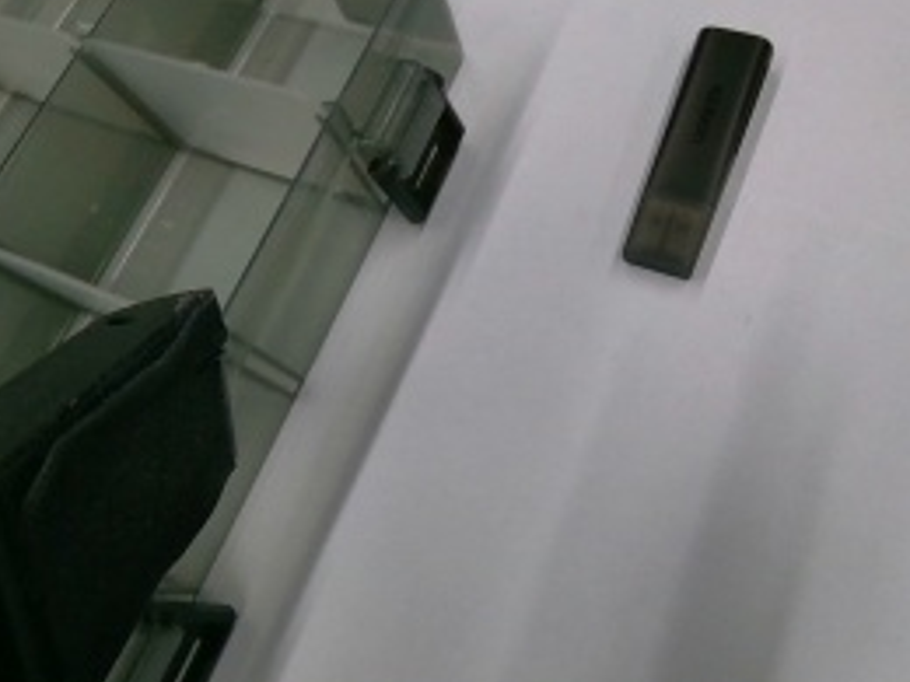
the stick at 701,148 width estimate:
1.6 cm
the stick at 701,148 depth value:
17.0 cm
